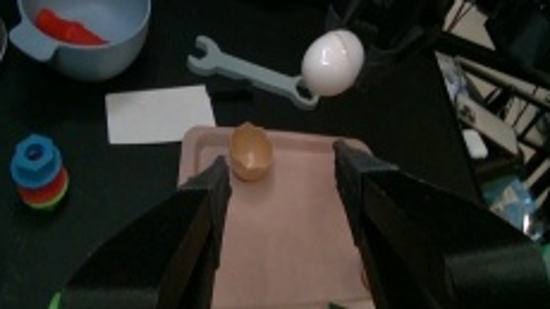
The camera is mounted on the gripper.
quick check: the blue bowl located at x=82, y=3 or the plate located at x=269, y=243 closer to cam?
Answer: The plate
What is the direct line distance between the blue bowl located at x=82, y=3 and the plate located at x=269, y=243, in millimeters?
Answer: 272 millimeters
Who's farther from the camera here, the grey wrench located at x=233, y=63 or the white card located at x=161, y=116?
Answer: The grey wrench
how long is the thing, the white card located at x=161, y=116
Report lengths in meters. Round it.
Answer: 0.10 meters
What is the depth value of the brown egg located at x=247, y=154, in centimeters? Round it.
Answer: 35 centimeters
